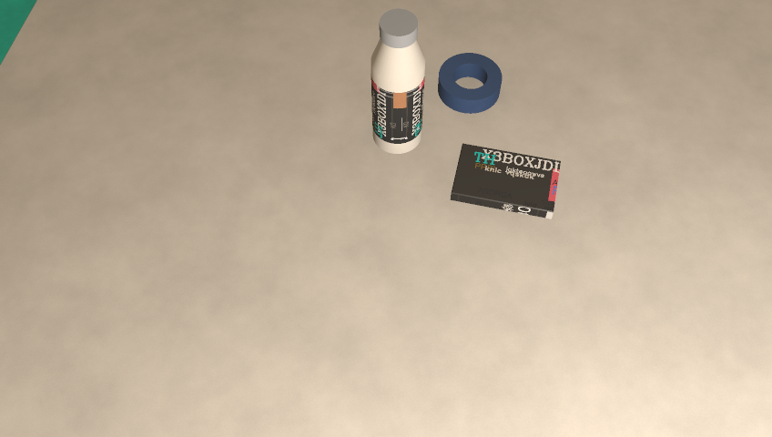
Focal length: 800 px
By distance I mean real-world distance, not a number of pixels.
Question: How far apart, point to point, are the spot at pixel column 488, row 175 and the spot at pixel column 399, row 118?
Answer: 0.09 m

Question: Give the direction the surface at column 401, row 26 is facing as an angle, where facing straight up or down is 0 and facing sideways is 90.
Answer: 0 deg

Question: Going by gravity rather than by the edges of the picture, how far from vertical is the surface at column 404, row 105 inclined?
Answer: 0 deg

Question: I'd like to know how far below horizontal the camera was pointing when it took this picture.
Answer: 58 deg

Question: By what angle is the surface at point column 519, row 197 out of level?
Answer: 0 deg

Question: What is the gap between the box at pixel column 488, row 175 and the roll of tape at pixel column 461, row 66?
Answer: 0.04 m

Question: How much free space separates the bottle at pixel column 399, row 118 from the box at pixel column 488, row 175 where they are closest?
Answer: 0.04 m

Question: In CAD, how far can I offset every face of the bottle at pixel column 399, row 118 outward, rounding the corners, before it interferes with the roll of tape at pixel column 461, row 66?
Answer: 0.04 m

